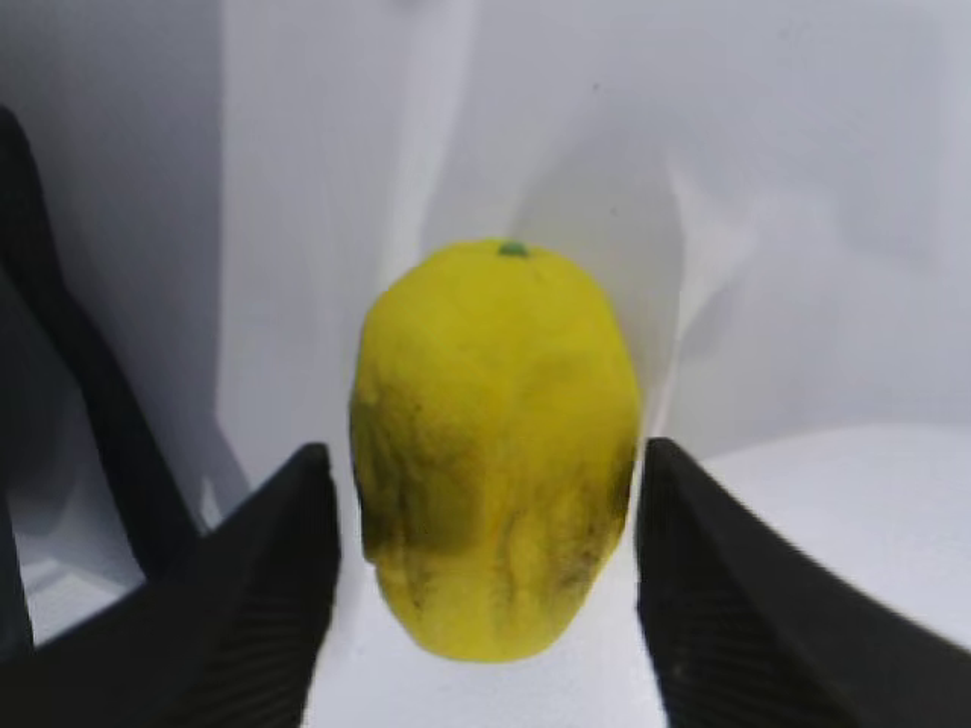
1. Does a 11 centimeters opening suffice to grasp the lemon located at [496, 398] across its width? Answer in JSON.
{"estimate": true}
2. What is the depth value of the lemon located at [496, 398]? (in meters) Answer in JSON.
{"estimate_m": 0.105}
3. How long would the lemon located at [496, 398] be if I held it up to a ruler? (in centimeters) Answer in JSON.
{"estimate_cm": 6.6}
